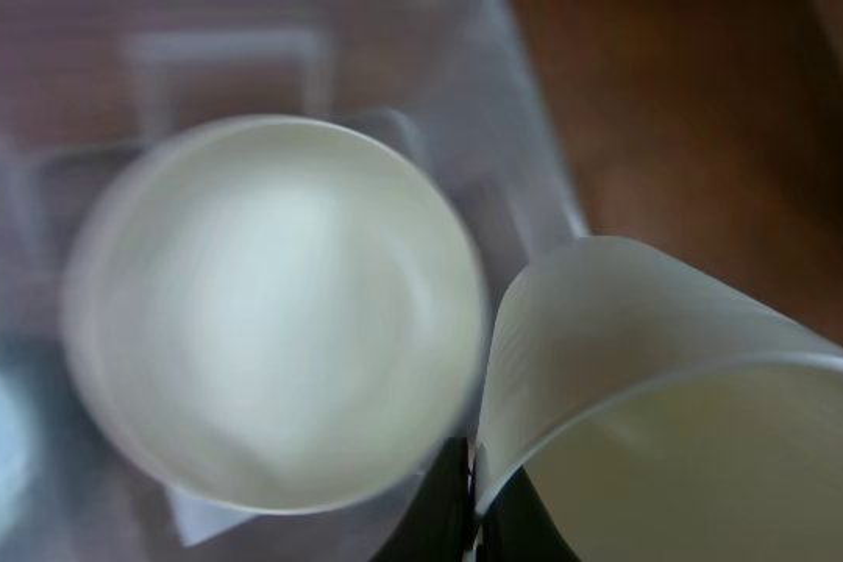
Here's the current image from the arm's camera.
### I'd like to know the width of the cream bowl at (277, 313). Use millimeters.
204 mm

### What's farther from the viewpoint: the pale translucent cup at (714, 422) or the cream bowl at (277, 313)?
The cream bowl

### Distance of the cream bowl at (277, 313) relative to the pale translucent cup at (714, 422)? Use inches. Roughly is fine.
10 in

